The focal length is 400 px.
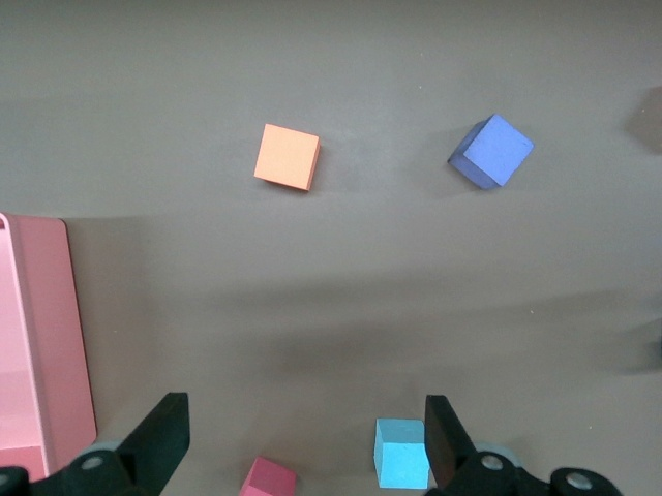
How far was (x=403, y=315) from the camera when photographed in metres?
0.52

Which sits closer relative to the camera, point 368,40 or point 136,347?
point 368,40

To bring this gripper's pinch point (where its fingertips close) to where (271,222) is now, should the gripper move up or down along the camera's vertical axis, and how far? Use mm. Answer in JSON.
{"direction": "up", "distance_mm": 100}

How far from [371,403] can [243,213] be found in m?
0.30

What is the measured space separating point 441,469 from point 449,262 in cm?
40.9

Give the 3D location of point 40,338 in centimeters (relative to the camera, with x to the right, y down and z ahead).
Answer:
(-31.5, 9.2, 42.7)

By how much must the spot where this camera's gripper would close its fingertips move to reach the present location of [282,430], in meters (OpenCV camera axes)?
(-0.059, 0.177, 0.373)

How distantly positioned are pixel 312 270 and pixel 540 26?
0.41 m

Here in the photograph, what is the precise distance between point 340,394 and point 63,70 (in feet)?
1.74

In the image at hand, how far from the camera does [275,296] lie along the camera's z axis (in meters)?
0.52

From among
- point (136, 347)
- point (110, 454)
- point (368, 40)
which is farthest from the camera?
point (136, 347)

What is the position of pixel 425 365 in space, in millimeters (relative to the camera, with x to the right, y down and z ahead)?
(121, 150, 531)

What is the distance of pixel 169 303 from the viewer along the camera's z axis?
1.687ft

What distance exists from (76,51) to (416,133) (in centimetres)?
42.3

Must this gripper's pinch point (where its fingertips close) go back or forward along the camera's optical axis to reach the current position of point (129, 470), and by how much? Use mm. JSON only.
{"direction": "back", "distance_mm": 52}

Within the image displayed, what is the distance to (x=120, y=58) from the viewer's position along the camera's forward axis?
479 mm

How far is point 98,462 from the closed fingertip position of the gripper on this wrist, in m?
0.08

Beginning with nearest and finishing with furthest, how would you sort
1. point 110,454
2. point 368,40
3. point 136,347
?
1. point 110,454
2. point 368,40
3. point 136,347

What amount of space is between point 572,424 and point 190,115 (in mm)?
647

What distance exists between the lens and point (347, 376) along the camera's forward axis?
20.87 inches

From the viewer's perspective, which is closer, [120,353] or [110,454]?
[110,454]

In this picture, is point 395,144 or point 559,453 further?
point 559,453

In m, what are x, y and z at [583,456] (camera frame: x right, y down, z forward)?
(0.346, 0.282, 0.550)

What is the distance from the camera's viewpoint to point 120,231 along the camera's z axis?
1.648 feet

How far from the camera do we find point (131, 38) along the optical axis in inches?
18.77

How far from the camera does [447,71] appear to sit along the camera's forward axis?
48.8 centimetres

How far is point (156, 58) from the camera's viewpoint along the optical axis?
0.48m
